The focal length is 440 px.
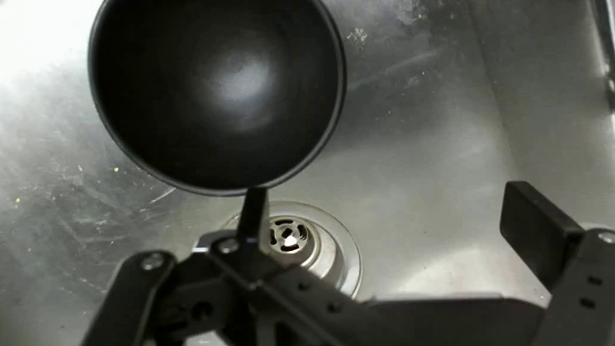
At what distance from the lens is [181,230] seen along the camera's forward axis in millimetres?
294

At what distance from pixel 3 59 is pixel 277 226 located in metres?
0.190

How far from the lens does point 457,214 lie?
0.290 m

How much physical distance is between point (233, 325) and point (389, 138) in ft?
0.594

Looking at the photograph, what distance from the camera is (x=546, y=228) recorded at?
133 mm

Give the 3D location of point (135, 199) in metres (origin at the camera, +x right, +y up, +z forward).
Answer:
(-0.113, -0.017, 0.287)

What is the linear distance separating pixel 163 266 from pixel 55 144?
0.211 metres

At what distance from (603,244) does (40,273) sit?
0.328 metres

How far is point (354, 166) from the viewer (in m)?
0.279

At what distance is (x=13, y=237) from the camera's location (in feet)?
0.966

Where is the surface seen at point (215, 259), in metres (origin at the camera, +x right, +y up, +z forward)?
(-0.023, -0.022, 0.111)

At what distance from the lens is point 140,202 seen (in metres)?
0.288

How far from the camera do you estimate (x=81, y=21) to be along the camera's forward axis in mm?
246

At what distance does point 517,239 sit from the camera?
0.498 feet

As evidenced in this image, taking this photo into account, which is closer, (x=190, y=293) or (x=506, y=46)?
(x=190, y=293)

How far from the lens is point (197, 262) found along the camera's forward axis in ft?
0.383

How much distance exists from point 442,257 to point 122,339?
254 millimetres

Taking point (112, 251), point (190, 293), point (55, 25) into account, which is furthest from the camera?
point (112, 251)

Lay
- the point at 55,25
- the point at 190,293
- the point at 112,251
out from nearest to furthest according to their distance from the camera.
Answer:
the point at 190,293 → the point at 55,25 → the point at 112,251

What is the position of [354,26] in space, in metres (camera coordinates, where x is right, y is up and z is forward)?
(0.027, 0.085, 0.249)

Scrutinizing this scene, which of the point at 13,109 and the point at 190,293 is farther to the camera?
the point at 13,109

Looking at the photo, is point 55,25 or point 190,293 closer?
point 190,293
